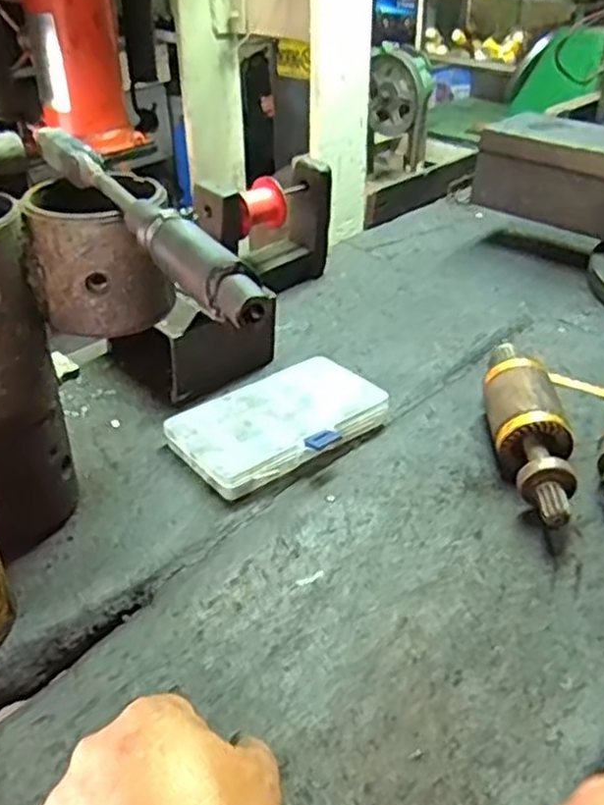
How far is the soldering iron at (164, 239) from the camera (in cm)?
41.9
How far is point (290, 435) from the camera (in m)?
0.61
